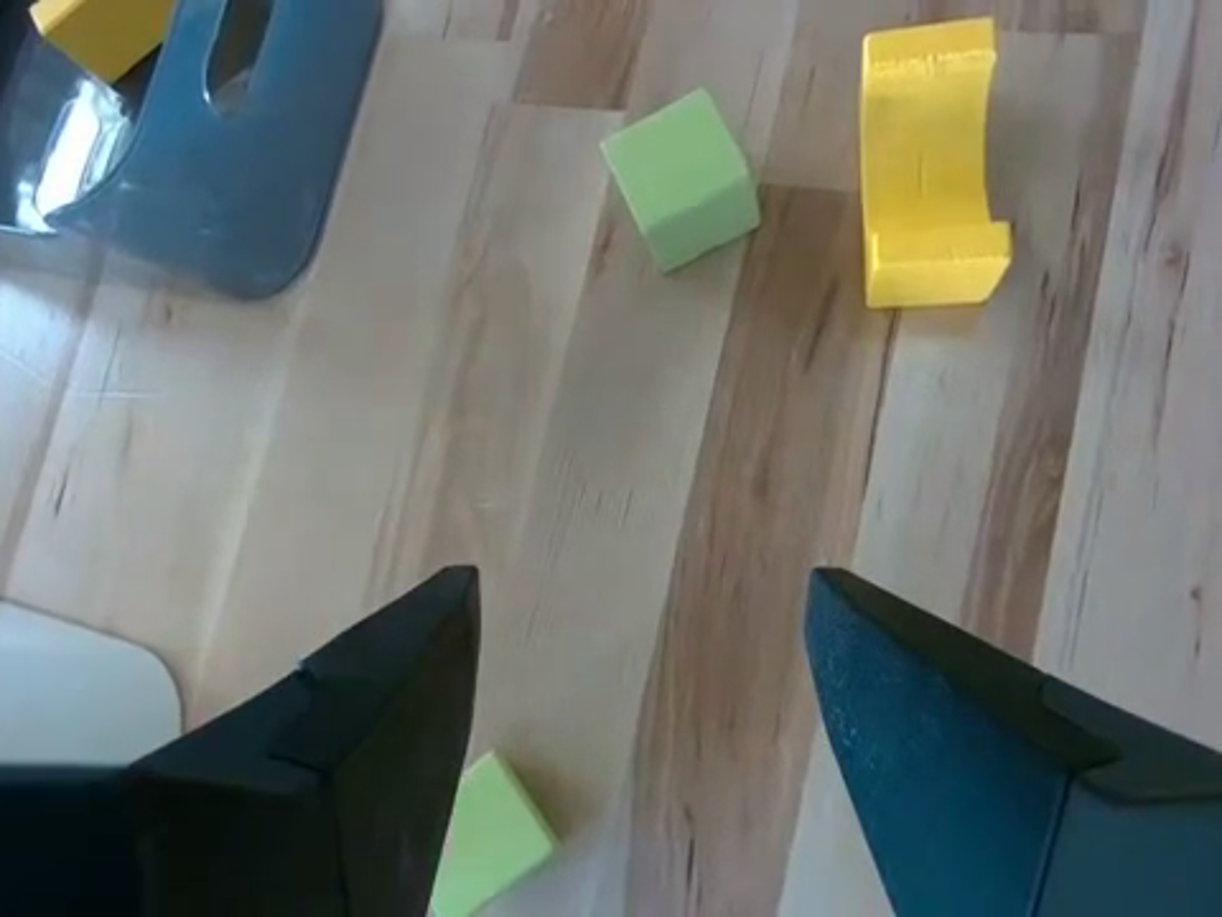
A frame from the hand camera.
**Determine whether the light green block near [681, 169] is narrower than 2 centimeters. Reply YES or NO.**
NO

